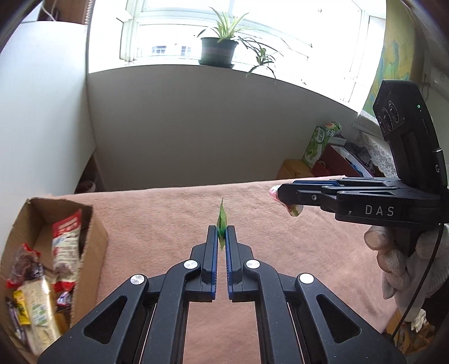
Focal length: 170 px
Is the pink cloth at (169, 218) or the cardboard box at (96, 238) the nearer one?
the cardboard box
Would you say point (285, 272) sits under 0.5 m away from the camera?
yes
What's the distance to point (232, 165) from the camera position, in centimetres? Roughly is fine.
85 cm
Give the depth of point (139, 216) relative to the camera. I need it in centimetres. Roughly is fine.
24 cm
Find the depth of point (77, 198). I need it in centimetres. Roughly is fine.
24 cm
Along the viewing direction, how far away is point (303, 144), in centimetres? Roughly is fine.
88 cm
